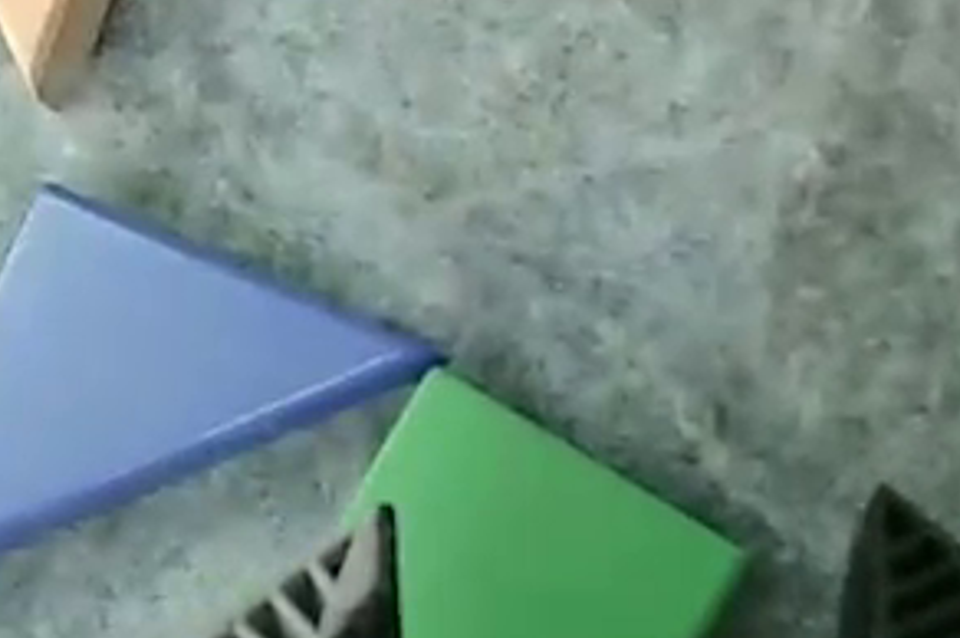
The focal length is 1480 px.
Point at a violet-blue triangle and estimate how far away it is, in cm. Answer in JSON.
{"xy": [120, 376], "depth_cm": 14.7}
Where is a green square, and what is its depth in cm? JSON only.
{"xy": [530, 616], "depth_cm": 13.1}
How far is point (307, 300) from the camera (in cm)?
14.4
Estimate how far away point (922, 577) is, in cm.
11.4
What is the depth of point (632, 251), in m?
0.14
